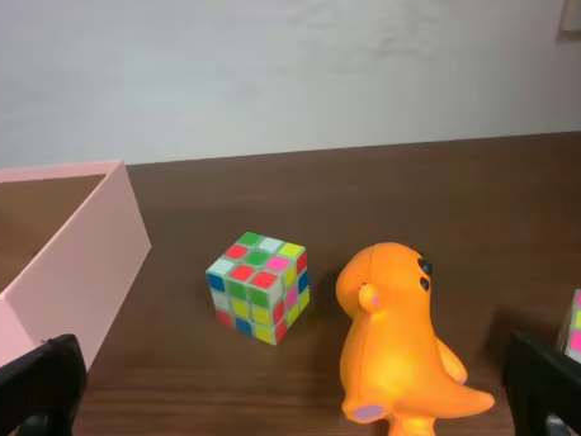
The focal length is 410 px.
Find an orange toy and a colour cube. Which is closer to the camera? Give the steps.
Orange toy: at (404, 374), depth ~ 22.0 cm
Colour cube: at (256, 275), depth ~ 29.8 cm
Depths: 22.0 < 29.8
Answer: orange toy
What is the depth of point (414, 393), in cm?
21.5
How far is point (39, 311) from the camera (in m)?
0.262
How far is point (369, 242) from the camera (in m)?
0.412
